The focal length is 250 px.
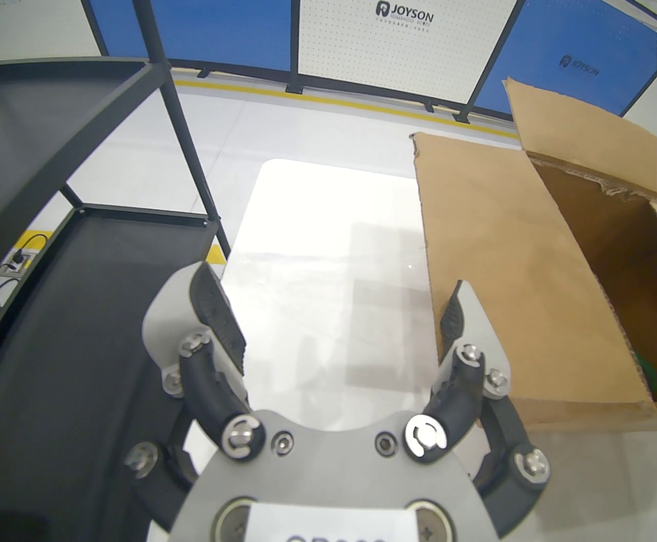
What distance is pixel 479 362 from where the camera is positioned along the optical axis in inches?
3.12

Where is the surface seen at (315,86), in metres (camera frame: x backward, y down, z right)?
(-1.976, -1.530, -0.159)

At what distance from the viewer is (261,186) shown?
1.259 ft

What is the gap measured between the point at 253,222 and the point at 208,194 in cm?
30.2

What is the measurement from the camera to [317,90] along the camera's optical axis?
2.028m

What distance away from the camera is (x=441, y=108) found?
85.84 inches

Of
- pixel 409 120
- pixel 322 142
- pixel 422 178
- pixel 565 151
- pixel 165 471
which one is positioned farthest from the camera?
pixel 409 120

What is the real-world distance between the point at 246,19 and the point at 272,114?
2.181ft

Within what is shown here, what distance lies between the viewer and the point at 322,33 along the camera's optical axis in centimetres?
166.7

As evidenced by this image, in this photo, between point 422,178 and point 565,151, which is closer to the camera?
point 422,178

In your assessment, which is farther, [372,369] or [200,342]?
[372,369]

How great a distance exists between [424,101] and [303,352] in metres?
2.524

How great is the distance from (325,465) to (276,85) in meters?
2.540

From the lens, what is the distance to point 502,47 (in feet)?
5.497

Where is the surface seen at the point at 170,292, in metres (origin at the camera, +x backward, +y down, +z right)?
(-0.084, 0.007, -0.058)

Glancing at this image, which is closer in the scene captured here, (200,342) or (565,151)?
(200,342)

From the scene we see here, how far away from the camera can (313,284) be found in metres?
0.304

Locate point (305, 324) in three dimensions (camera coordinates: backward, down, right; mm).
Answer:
(-275, 60, -32)

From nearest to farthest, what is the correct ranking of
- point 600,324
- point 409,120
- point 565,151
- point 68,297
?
point 600,324 < point 565,151 < point 68,297 < point 409,120

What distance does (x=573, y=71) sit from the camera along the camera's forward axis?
173.9 centimetres

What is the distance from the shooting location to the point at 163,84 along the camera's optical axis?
36.6 centimetres

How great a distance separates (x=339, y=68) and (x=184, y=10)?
1.148 m

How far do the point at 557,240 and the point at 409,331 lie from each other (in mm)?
171
